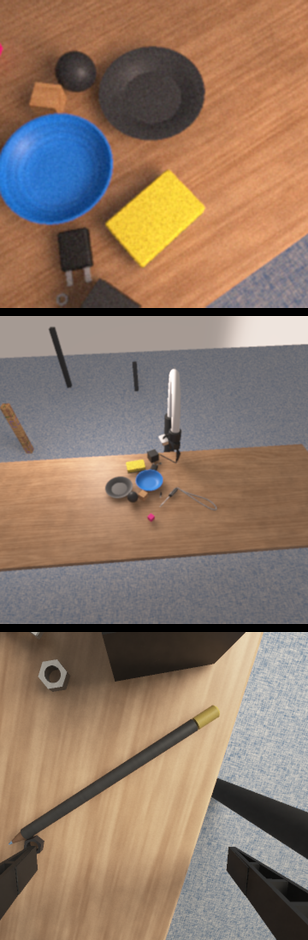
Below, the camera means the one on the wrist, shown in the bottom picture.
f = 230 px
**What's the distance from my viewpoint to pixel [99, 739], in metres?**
0.123 metres

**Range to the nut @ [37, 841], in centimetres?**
12.4 centimetres

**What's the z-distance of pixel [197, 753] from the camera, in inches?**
5.1 inches

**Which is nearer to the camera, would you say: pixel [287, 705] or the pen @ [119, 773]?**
The pen @ [119, 773]

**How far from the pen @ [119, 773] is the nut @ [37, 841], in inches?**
2.5 inches

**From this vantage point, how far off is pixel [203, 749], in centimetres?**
13.0 centimetres

